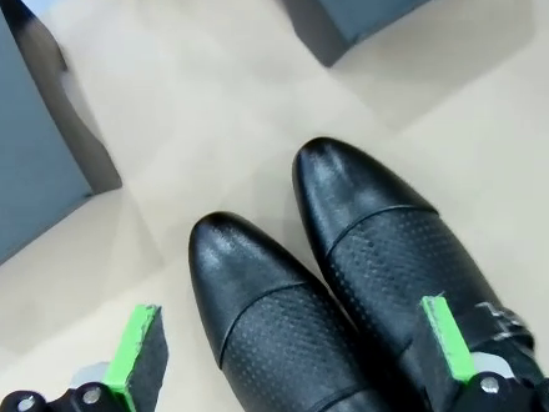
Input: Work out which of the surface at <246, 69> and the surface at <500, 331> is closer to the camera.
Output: The surface at <500, 331>
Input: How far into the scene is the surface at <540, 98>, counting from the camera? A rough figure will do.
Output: 12 in
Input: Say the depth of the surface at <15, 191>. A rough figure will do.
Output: 10 in
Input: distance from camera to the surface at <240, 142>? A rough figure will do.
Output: 12 in
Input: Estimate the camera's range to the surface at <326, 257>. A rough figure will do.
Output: 10 in
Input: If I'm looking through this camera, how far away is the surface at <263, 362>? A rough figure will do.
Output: 10 in
